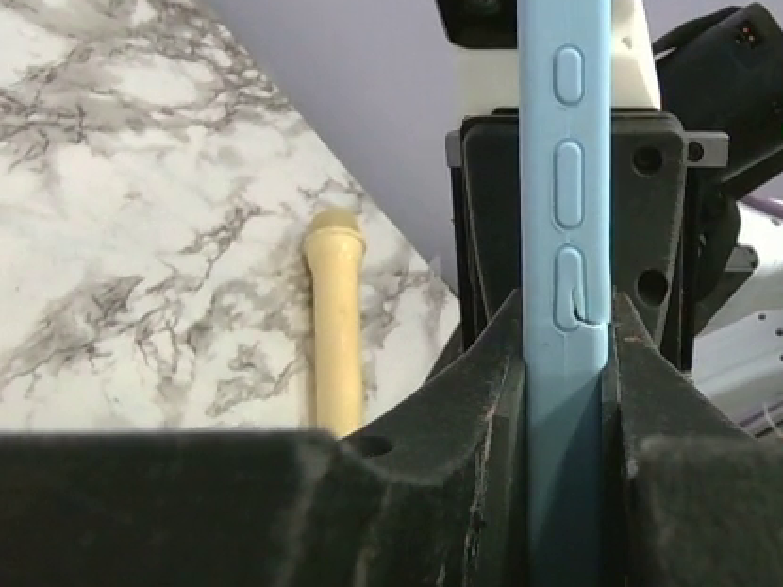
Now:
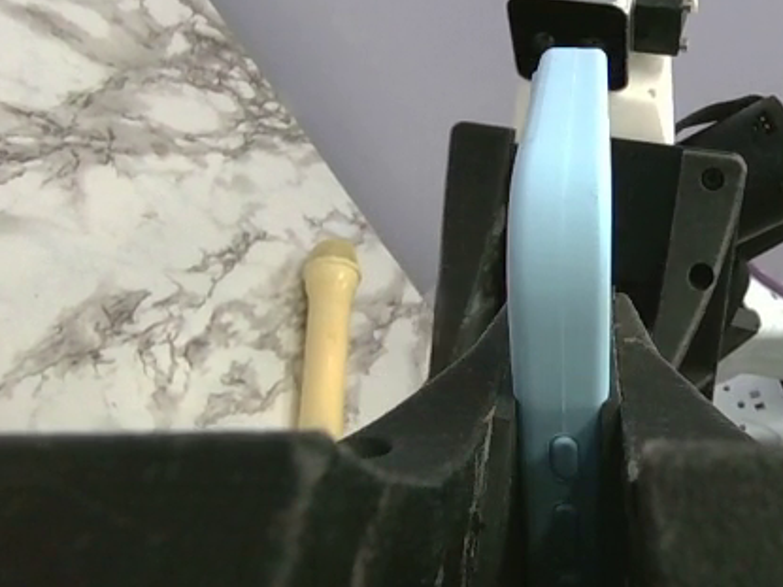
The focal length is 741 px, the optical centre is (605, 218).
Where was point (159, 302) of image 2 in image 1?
[153, 288]
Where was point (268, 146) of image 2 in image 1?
[252, 116]
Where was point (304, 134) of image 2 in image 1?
[289, 103]
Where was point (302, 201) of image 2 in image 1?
[295, 172]
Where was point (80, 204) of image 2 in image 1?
[55, 188]
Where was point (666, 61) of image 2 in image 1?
moved
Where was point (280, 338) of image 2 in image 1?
[286, 317]
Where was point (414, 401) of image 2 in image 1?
on the gripper
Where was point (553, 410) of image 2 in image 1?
moved
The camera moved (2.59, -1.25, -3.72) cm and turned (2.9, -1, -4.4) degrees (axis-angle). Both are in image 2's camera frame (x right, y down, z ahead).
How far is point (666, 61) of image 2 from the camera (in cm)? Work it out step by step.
In image 1: it moved, so can't triangulate
Depth by eye: about 26.4 cm
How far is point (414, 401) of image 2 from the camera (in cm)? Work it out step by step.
In image 1: it moves with the camera, so can't triangulate
Depth by eye: about 9.1 cm
